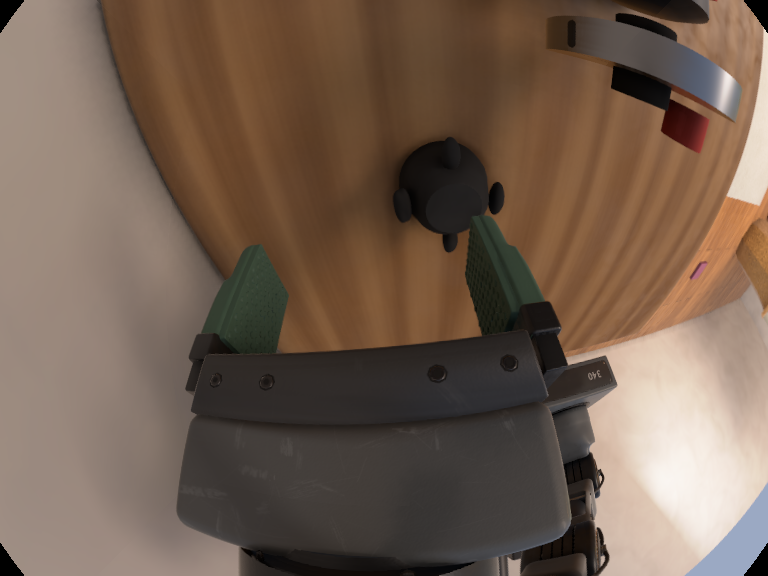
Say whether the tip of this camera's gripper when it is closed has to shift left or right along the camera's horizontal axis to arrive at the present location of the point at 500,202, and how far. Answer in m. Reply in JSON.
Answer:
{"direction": "right", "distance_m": 0.074}

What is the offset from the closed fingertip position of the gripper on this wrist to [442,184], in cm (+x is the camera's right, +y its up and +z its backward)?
(3.8, 3.9, -0.3)

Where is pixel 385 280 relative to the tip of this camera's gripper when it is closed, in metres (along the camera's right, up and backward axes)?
(0.009, -0.007, -0.106)

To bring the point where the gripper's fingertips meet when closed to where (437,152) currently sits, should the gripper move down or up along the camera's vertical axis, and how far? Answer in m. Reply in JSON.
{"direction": "up", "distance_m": 0.061}

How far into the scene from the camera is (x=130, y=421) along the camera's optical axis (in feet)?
0.340

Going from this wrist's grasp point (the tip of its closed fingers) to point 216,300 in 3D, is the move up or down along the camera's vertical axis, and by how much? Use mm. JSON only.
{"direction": "down", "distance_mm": 19}

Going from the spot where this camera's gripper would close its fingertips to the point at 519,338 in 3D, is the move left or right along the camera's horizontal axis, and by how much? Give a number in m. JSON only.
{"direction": "right", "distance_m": 0.042}

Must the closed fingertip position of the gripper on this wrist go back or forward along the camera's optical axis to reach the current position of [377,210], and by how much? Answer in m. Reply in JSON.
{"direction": "forward", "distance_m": 0.054}

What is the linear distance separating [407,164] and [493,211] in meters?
0.058

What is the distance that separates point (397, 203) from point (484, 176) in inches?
2.10

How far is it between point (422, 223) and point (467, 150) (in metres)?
0.052

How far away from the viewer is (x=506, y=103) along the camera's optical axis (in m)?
0.126

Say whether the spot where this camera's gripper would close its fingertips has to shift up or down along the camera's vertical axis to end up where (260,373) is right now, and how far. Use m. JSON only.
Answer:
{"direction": "down", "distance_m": 0.037}

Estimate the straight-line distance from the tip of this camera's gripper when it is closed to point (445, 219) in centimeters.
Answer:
5.2

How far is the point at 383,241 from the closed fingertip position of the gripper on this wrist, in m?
0.078

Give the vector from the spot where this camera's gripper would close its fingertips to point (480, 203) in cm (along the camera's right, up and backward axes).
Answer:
(6.0, 3.2, -1.0)

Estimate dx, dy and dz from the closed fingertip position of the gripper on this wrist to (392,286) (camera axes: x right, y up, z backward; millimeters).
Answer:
(15, -12, -112)

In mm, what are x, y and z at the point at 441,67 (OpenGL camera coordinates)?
(31, 118, -114)

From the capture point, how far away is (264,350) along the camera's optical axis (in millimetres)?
112

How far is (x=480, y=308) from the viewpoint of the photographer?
0.114 meters
